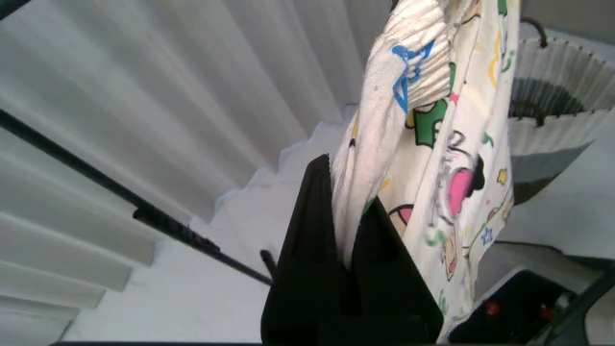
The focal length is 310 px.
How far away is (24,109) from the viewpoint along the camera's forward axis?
2.964ft

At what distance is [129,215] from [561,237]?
1623mm

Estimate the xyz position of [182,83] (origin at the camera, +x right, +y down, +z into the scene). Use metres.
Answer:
(-0.450, -0.337, 1.128)

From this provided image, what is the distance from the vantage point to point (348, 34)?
1.275 meters

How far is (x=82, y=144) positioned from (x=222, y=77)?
53.8 centimetres

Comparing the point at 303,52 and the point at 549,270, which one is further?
the point at 303,52

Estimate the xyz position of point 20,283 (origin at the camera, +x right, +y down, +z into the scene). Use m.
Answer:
(-1.141, 0.429, 1.236)

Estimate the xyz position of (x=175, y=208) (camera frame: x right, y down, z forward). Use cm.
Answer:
(-59.7, 14.9, 142.3)

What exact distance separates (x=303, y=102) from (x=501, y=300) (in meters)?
1.080

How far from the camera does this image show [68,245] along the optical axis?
1268mm

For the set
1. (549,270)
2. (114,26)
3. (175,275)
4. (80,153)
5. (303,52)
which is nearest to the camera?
(549,270)

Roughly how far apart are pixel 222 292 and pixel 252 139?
26.49 inches

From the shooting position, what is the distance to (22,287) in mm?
1251

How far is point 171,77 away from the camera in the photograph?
3.617 feet

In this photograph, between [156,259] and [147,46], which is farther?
[156,259]

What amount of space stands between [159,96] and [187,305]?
2.883 ft

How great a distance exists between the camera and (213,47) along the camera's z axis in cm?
112.1

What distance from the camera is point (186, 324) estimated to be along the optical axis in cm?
129.7

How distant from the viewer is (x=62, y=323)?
1.477 metres

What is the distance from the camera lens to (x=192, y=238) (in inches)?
30.21

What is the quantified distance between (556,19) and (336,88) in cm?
102.7

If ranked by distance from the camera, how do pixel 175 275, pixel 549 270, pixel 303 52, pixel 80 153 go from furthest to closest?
1. pixel 175 275
2. pixel 303 52
3. pixel 80 153
4. pixel 549 270

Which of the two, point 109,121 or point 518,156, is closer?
point 518,156
